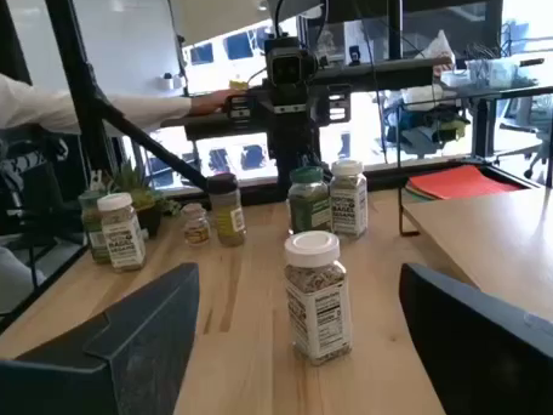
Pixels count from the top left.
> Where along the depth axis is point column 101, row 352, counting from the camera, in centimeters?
5.9 cm
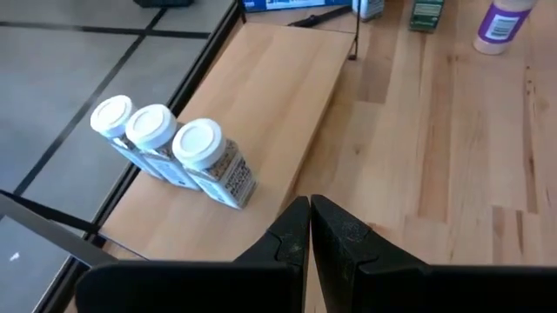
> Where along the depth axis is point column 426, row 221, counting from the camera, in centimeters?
31.6 cm
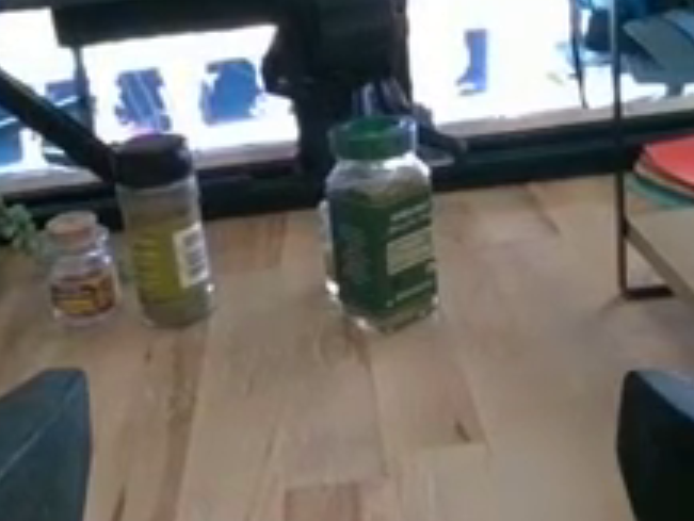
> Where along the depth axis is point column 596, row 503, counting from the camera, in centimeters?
40.4 cm
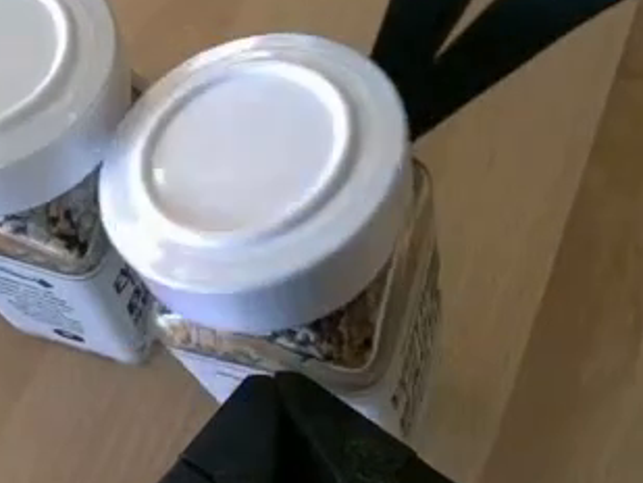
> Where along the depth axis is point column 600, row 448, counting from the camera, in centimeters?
23.6 cm
